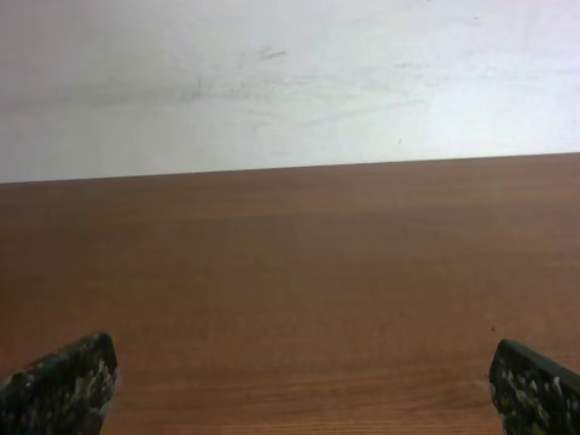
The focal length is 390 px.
> Where along the depth axis is the spot at 46,226, counting from the camera, in centimeters? Round it.
~53 cm
> Where along the depth axis is the spot at 271,318, counting from the camera, in centimeters? Round it.
~35 cm
> Where along the depth axis is the spot at 129,74, counting from the camera, in centimeters? Round it.
~58 cm
> Where along the depth axis is the spot at 76,315, counting from the camera, in centimeters? Round it.
~38 cm
> Where along the depth axis is the spot at 389,251, counting from the camera, in centimeters? Round it.
~42 cm
> Where along the depth axis is the spot at 464,400, counting from the camera, in centimeters? Round it.
~26 cm
> Distance of the spot at 422,115 from the lens, in centimeters? Round it.
~58 cm
> Not the pixel distance, the real one: how far is the spot at 389,251 from the spot at 46,226, in centimeters? Round it.
~45 cm
